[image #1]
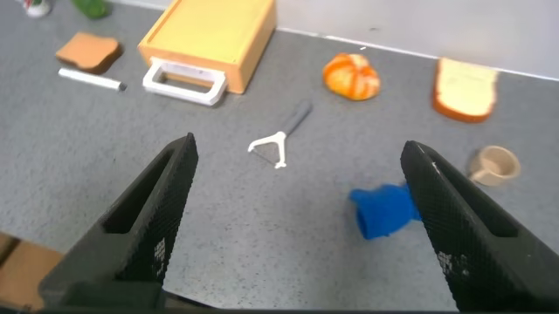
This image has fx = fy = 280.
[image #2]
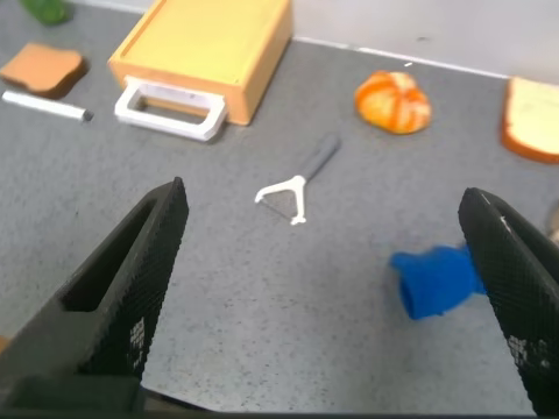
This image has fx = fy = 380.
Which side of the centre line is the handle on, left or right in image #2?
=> left
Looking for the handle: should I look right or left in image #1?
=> left
